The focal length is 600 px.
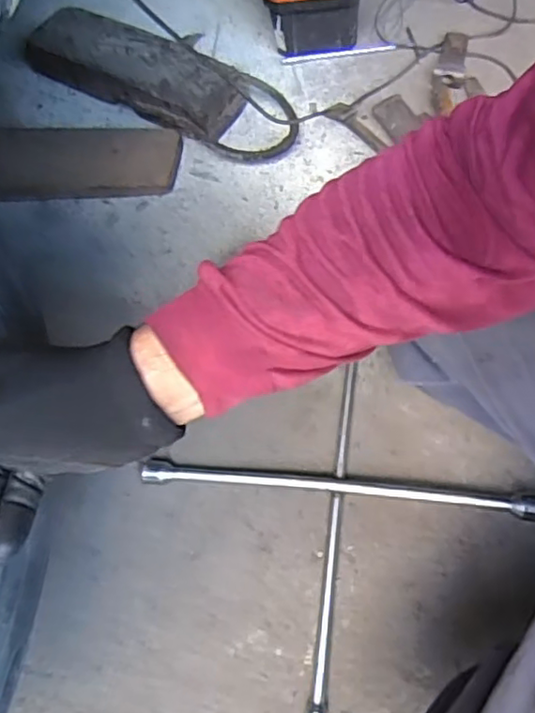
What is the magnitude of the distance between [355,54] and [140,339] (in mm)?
1066

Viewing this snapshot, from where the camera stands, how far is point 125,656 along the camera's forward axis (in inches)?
31.23

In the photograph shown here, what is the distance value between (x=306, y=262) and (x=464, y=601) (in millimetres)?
585

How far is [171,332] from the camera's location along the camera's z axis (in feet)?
1.097

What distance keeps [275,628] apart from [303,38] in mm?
1009

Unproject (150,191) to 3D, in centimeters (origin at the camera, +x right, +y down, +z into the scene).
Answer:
(-20.1, -29.3, 103.4)

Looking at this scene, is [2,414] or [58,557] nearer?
[2,414]

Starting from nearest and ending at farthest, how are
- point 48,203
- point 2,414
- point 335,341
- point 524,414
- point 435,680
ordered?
point 2,414 < point 335,341 < point 524,414 < point 435,680 < point 48,203

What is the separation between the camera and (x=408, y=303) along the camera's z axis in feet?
1.107

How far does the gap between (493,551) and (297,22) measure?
0.963 m

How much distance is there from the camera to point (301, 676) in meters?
0.758

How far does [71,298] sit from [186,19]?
69.9cm

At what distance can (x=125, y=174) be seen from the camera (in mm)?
1020

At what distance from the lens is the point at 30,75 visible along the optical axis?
1193 mm

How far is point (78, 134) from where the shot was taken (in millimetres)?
1084

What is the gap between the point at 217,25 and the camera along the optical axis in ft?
3.991

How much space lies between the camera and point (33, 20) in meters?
1.203

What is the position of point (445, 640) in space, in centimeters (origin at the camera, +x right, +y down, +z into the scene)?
(21.0, 31.6, 74.8)

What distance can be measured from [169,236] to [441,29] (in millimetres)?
828

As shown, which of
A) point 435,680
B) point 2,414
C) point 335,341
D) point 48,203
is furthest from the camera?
point 48,203

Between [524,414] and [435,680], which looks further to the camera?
[435,680]

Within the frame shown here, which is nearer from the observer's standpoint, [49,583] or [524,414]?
[524,414]

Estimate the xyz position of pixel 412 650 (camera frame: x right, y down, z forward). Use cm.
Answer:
(17.2, 32.5, 75.1)
